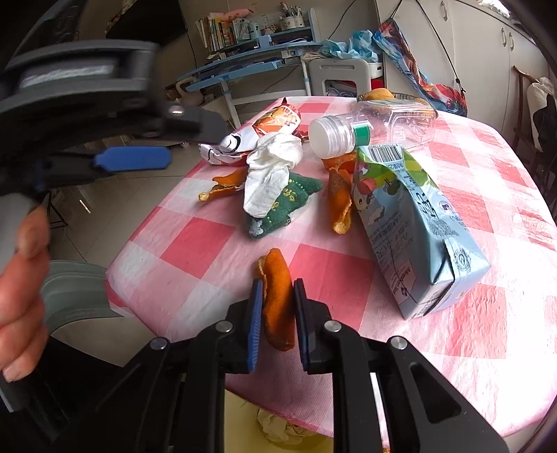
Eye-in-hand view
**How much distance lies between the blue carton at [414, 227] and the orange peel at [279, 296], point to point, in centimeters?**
8.0 cm

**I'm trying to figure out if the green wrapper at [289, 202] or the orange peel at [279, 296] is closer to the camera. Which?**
the orange peel

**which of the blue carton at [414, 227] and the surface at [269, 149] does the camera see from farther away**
the surface at [269, 149]

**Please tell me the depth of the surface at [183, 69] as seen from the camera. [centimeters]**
129.5 cm

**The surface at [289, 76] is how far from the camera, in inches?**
44.8 in

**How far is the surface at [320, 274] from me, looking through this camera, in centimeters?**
13.3 cm

